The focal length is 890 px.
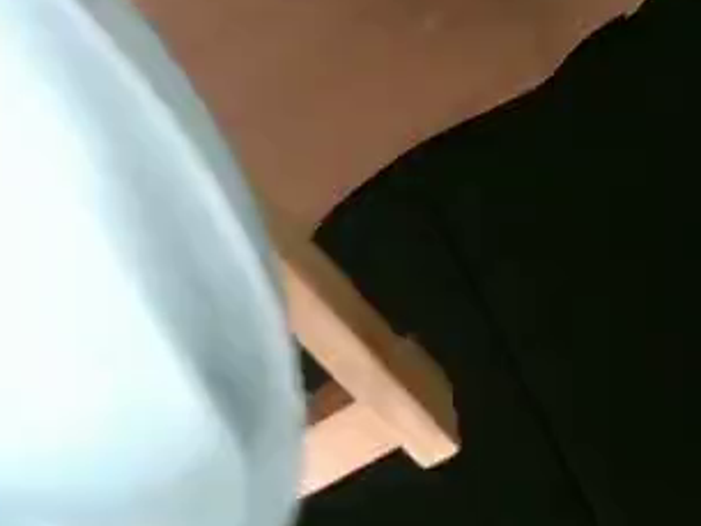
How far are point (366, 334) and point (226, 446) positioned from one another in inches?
2.01

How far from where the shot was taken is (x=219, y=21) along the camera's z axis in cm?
47.4

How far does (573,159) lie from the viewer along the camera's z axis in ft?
2.226

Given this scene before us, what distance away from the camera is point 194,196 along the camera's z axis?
0.107 metres

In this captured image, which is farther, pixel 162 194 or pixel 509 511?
pixel 509 511

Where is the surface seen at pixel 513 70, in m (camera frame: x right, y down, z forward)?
(0.116, -0.137, 0.654)

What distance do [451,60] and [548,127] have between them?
0.121 metres

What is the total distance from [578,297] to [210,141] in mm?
594

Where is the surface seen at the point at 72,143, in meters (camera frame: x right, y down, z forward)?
(-0.038, -0.016, 0.122)

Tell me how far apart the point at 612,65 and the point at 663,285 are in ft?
0.551

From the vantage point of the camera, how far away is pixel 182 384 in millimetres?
147

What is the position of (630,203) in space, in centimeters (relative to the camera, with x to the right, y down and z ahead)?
(20.3, -4.2, 65.8)

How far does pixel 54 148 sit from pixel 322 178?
0.552m

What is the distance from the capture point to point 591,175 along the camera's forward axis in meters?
0.672

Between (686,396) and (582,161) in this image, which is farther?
(582,161)

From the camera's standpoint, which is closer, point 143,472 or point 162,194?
point 162,194

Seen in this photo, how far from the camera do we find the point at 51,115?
121mm

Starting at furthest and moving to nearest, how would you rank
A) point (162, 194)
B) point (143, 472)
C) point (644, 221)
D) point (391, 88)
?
point (644, 221) > point (391, 88) > point (143, 472) > point (162, 194)

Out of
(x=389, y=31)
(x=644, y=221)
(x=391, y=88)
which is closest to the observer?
(x=389, y=31)

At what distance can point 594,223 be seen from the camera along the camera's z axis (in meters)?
0.666

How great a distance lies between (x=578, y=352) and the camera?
657mm

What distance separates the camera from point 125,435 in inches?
6.32

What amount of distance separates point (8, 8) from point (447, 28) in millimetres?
487
